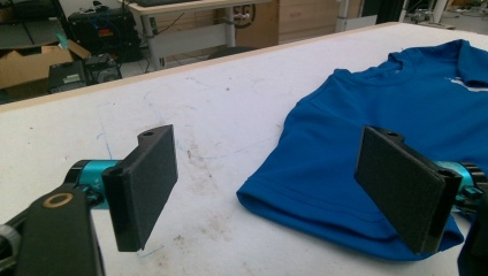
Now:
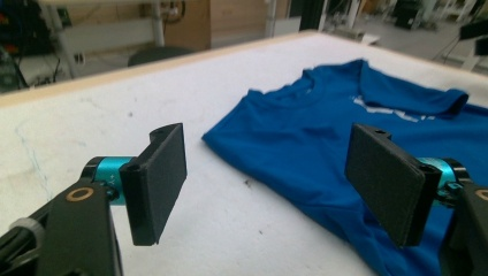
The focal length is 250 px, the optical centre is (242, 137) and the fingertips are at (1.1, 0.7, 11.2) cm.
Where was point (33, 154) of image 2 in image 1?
[159, 114]
